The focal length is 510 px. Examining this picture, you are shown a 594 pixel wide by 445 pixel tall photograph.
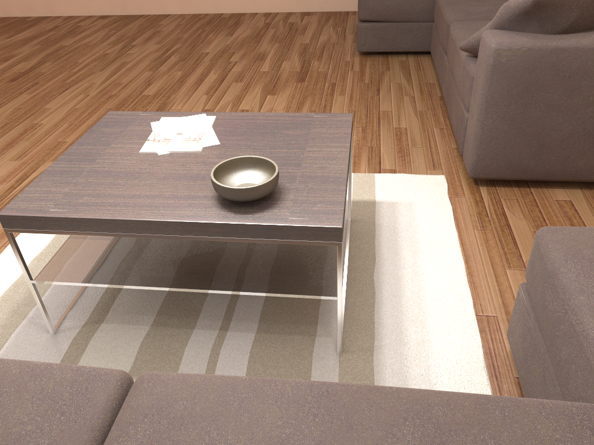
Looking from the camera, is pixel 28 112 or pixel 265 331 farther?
pixel 28 112

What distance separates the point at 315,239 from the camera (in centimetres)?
155

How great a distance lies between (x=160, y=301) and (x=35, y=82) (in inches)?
131

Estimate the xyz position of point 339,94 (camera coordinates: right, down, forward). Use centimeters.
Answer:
(32, -98, 393)

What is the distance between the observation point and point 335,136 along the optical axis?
203 centimetres

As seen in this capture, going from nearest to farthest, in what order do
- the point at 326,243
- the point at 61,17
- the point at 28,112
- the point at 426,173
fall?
the point at 326,243, the point at 426,173, the point at 28,112, the point at 61,17

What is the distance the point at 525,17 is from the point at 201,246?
5.81 feet

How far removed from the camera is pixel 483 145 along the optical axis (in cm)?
257

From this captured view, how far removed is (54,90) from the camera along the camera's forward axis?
4.30 meters

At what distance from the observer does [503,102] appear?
7.97 ft

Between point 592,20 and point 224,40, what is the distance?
3786 mm

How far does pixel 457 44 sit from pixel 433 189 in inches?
39.5

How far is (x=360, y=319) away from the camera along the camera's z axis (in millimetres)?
1963

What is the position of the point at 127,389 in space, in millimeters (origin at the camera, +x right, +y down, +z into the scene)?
(-366, 361, 1112)

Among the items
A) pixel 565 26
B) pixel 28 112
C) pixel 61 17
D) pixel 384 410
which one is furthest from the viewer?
pixel 61 17

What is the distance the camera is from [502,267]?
2184mm

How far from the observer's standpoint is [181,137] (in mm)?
2059

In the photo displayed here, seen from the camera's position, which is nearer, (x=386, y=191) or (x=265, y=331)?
(x=265, y=331)

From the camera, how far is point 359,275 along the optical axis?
7.13 feet

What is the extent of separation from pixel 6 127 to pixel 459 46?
3.10 metres

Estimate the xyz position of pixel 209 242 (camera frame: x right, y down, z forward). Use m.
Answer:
(-0.34, 0.08, 1.97)

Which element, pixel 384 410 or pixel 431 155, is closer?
pixel 384 410

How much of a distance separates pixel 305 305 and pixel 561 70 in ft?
5.12
